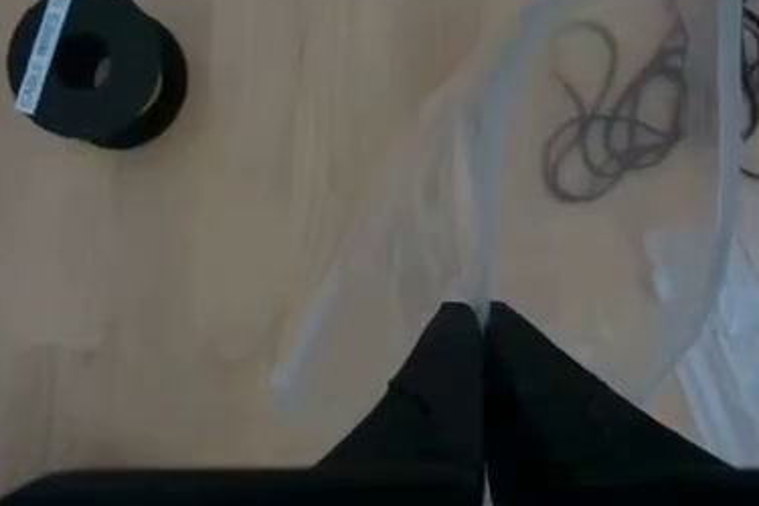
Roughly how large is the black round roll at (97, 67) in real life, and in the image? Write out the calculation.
Actual span ≈ 6.5 cm
Edge pixels: (63, 136), (131, 0)
Apparent span = √((131 - 63)² + (136 - 0)²) = 152 px
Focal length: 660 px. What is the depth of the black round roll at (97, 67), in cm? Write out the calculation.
Distance = focal length · actual span / apparent span = 660 · 6.5 / 152 = 28.2 cm
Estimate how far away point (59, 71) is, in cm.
28.2
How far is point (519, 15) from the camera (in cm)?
31.0
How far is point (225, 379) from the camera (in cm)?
30.8
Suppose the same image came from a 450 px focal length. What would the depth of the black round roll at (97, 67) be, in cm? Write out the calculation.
Distance = focal length · actual span / apparent span = 450 · 6.5 / 152 = 19.2 cm
